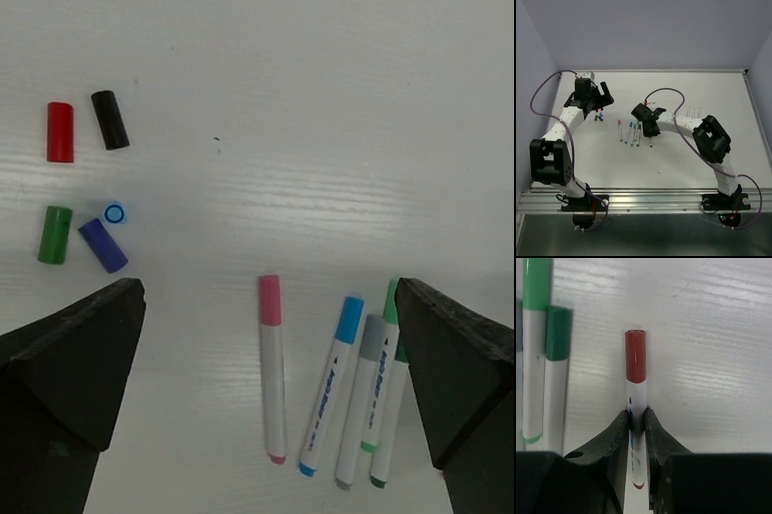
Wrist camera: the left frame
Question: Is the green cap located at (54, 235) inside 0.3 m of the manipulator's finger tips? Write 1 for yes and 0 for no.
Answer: 1

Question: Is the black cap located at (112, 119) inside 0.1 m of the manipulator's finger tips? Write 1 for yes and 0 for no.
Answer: 0

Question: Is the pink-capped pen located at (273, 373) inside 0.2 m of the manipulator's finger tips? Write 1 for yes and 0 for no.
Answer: 1

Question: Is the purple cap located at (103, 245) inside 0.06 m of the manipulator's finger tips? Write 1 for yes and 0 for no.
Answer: 0

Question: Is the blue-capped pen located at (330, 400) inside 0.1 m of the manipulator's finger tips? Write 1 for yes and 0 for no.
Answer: 0

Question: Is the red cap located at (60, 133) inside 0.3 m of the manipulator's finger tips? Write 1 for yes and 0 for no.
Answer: 1

